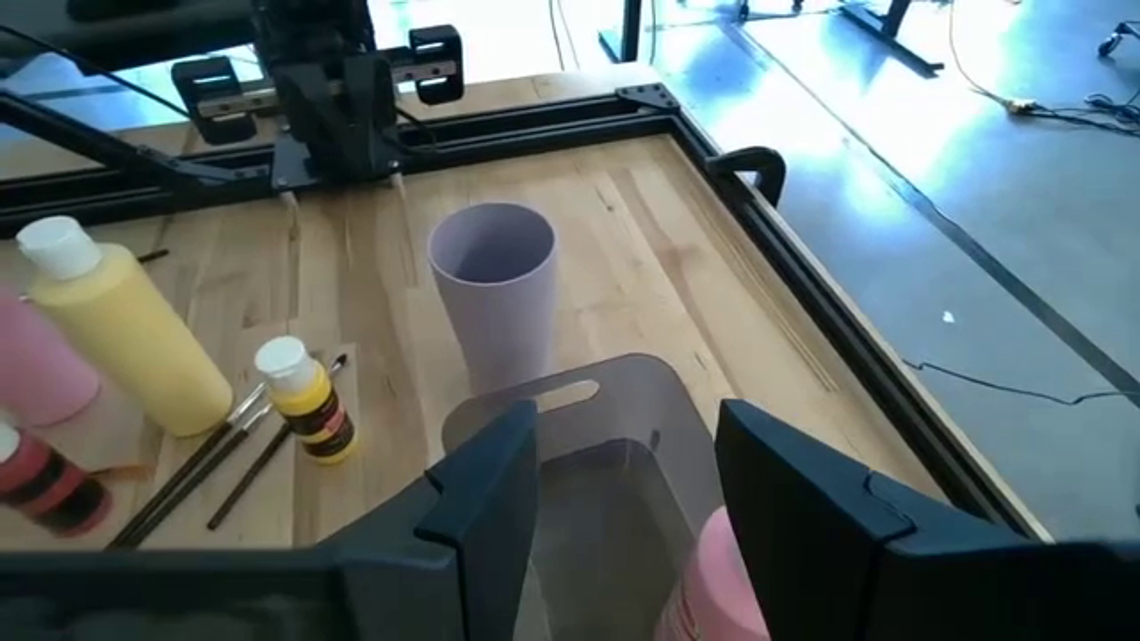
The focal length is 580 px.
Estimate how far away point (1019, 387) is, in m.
1.489
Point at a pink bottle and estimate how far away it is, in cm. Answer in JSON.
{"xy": [48, 381], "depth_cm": 38.5}
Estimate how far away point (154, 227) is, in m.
0.548
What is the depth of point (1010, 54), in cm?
279.2
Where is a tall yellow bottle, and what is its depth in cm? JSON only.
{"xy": [93, 291], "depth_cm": 30.3}
